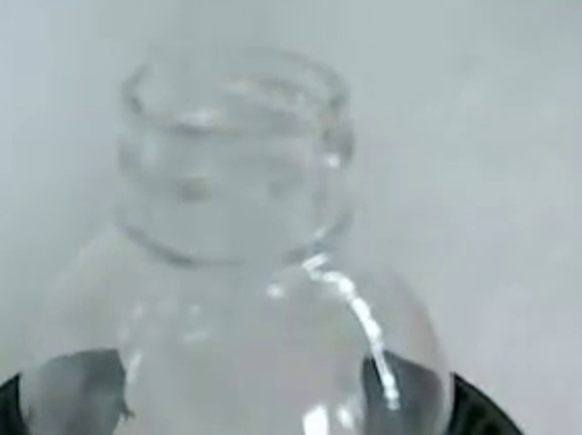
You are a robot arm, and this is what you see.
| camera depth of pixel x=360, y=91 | 19 cm |
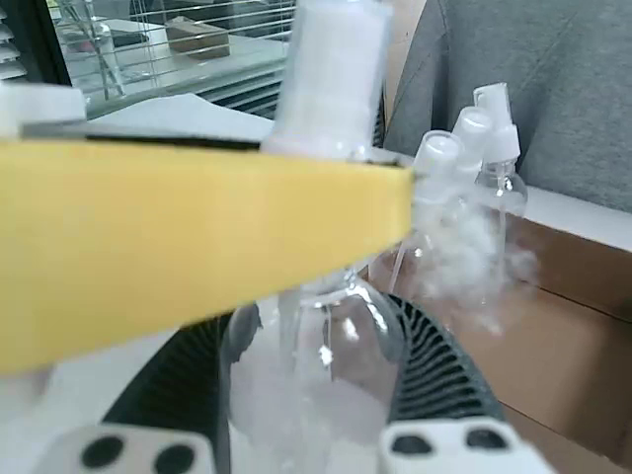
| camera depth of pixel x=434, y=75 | 46 cm |
